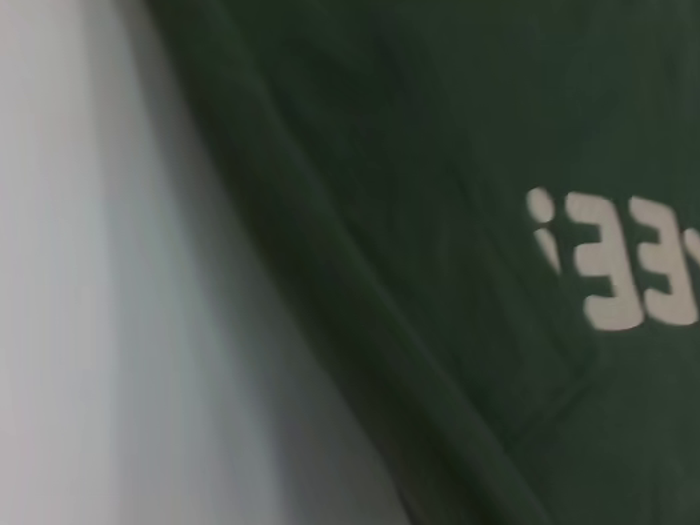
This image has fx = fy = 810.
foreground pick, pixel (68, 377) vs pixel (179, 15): pixel (68, 377)
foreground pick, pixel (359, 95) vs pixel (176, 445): pixel (176, 445)
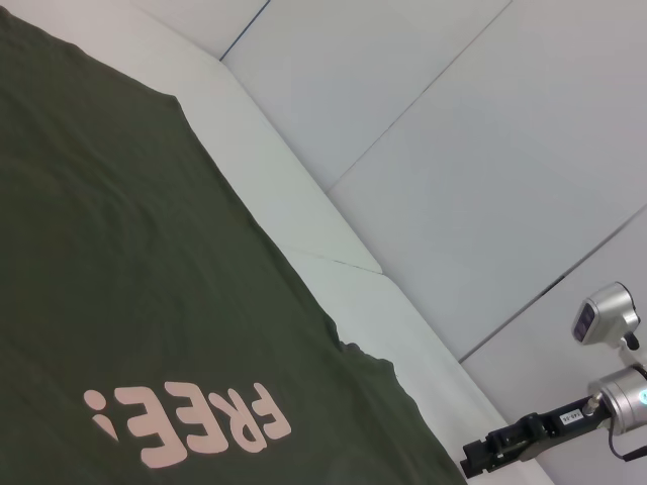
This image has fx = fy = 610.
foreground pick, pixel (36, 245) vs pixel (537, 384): pixel (36, 245)
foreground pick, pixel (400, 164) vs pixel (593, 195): pixel (593, 195)
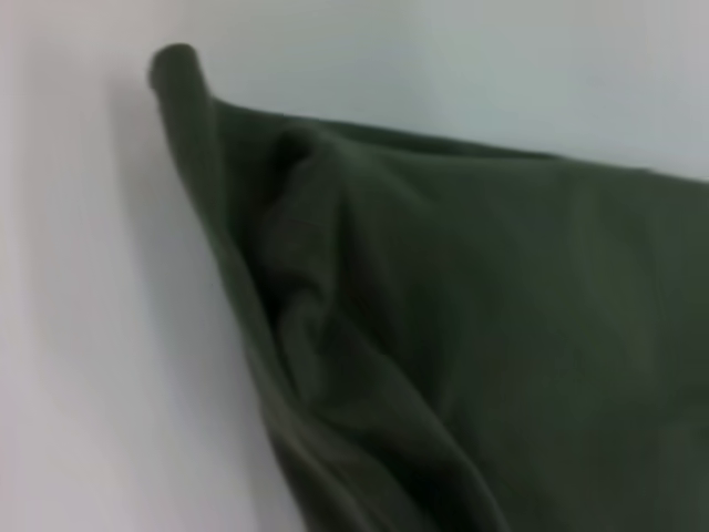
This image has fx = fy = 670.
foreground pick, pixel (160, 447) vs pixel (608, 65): pixel (160, 447)
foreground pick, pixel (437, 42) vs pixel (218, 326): pixel (218, 326)
